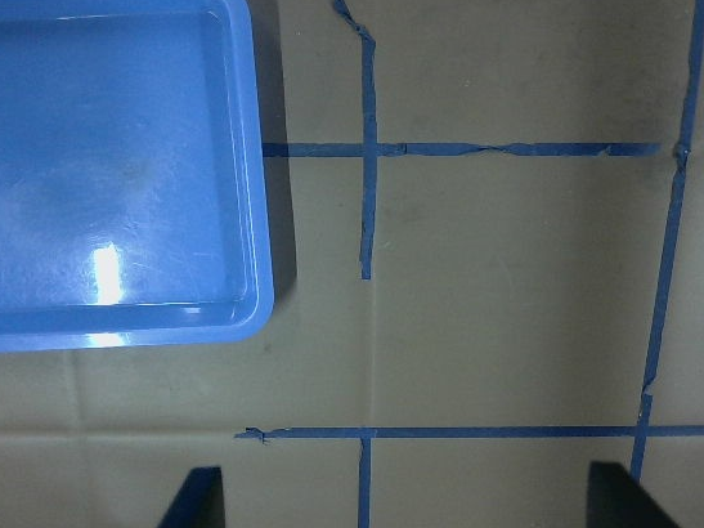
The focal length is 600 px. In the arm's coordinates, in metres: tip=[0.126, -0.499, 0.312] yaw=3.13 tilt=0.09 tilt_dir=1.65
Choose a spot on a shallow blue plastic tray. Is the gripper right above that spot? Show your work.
Shallow blue plastic tray: at (104, 200)
Going straight down, the gripper lands at: (369, 253)
Error right in the image ≈ -0.203 m
Error up in the image ≈ 0.048 m
Image right, in the arm's axes = (cos(yaw), sin(yaw)) = (cos(3.13), sin(3.13)) = (-1.000, 0.012)
Image up, in the arm's axes = (-sin(yaw), cos(yaw)) = (-0.012, -1.000)
Move = error right × image right + error up × image up = -0.203 × (-1.000, 0.012) + 0.048 × (-0.012, -1.000) = (0.202, -0.050) m
Goal = tip + move = (0.126, -0.499) + (0.202, -0.050) = (0.328, -0.549) m
Length of the move = √(0.202² + (-0.050)²) = 0.208 m
Lined up (within 0.02 m)? 0.208 ≥ 0.02, so no
